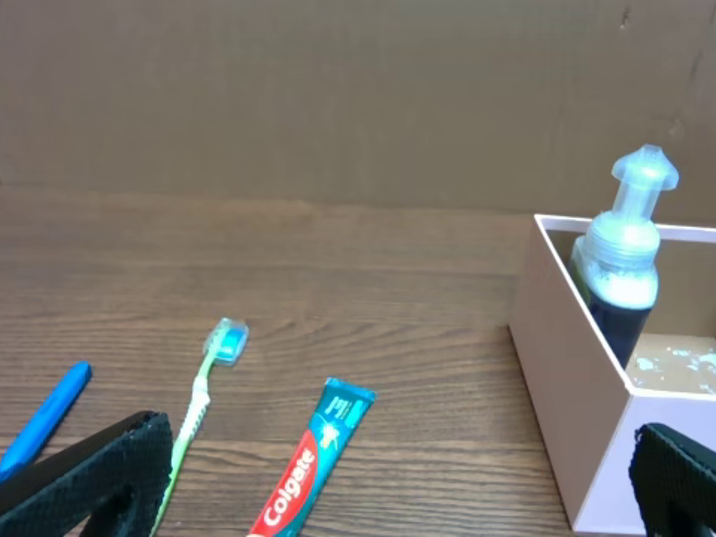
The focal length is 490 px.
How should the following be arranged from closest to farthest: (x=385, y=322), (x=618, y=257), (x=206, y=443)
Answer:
(x=618, y=257) < (x=206, y=443) < (x=385, y=322)

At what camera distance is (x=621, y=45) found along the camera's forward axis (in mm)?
508

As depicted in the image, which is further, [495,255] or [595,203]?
[595,203]

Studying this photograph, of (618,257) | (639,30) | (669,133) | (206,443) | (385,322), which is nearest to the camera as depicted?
(618,257)

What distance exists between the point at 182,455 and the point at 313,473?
0.082 metres

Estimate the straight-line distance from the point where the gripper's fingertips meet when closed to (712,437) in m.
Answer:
0.189

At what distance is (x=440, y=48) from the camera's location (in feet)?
1.702

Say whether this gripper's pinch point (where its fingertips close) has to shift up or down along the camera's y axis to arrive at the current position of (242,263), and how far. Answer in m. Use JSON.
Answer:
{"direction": "up", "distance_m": 0.039}

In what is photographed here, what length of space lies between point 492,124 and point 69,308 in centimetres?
46.5

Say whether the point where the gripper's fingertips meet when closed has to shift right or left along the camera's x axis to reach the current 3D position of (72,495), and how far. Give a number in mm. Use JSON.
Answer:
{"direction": "left", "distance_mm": 48}

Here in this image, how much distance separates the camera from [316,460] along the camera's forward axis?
26.6 cm

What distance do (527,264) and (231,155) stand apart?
387mm

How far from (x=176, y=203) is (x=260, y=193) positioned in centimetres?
9.8

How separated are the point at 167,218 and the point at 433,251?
0.298 metres

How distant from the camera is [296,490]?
25.0cm

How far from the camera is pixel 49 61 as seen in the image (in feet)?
1.797

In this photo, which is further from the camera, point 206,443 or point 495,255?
point 495,255

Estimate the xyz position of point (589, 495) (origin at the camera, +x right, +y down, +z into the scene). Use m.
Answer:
(0.116, 0.114, 0.231)

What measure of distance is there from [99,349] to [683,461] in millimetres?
380

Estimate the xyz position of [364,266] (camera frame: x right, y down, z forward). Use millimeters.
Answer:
(8, -2, 485)

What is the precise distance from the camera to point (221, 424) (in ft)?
1.016

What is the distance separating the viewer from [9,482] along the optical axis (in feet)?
0.223

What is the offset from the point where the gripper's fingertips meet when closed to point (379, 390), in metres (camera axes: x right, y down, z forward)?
(0.008, 0.051, 0.243)

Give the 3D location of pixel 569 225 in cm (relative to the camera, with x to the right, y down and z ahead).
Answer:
(15.8, -3.2, 34.9)

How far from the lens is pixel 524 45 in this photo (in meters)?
0.513

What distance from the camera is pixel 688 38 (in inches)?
19.67

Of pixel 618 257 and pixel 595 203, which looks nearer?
pixel 618 257
